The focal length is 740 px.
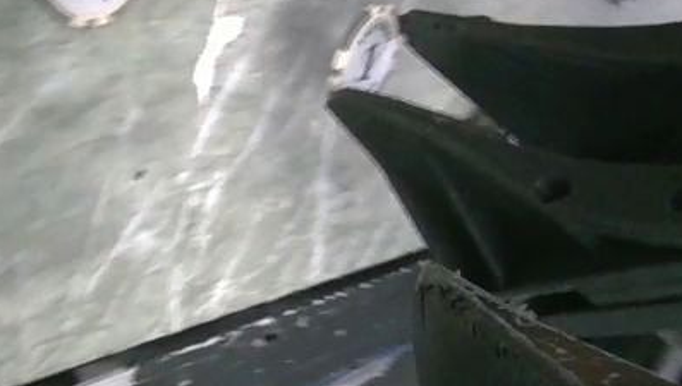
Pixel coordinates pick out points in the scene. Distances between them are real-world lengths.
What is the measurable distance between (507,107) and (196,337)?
0.16 metres

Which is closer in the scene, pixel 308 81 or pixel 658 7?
pixel 308 81

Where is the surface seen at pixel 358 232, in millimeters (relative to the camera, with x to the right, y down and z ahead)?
(7, 20, 394)

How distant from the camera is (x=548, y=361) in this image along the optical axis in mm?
98

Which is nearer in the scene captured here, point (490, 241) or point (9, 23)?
point (9, 23)

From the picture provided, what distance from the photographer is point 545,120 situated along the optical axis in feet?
0.83

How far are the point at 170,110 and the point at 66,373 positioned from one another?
0.352 ft

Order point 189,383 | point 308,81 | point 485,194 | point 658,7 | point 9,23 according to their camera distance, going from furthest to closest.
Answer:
point 658,7
point 189,383
point 308,81
point 485,194
point 9,23

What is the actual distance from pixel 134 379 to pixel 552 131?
0.19m

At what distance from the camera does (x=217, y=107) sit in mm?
272

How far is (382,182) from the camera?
392mm

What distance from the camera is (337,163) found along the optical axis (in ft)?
1.15

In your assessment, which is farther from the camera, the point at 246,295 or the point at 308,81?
the point at 246,295

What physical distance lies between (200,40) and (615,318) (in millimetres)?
153

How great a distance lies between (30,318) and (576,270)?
172 millimetres

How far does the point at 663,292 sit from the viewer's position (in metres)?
0.19

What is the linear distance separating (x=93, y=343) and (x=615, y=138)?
193mm

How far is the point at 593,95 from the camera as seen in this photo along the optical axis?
9.21 inches

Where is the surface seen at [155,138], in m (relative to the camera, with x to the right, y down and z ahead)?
(-0.066, -0.019, 0.254)

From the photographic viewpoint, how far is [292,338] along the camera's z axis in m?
0.39

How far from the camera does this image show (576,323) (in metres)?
0.22

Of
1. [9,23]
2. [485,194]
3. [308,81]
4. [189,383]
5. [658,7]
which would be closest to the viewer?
[9,23]

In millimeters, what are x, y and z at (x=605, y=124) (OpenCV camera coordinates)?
(78, -21, 240)
